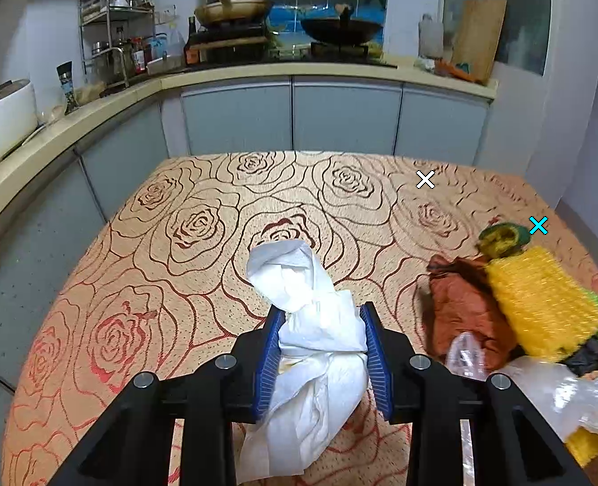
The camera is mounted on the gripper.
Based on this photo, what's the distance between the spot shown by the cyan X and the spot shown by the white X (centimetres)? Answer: 18.5 centimeters
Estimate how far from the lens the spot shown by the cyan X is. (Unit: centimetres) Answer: 27.3 centimeters
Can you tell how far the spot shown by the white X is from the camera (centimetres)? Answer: 35.1 centimeters
